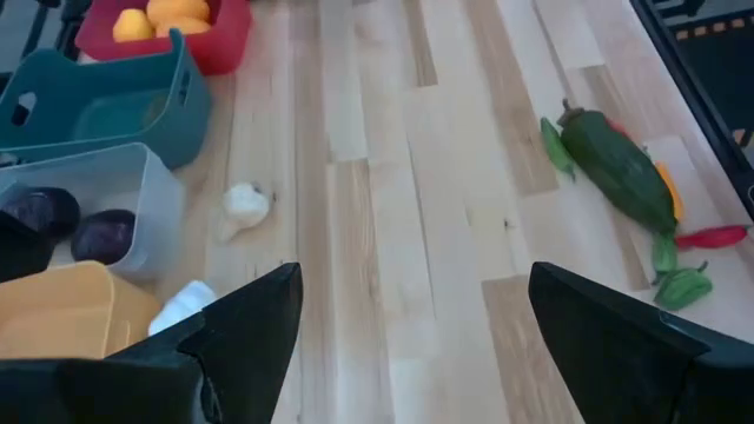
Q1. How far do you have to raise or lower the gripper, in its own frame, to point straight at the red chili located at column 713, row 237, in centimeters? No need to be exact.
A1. The TCP, moving up or down in the gripper frame to center on the red chili located at column 713, row 237, needs to go 7 cm down.

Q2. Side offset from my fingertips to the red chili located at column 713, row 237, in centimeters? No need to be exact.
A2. To be in line with the red chili located at column 713, row 237, the fingertips should slide 26 cm to the right.

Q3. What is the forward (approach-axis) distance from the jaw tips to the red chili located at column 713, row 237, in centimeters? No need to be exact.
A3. Along the tool axis, the red chili located at column 713, row 237 sits beyond the tool tip by 19 cm.

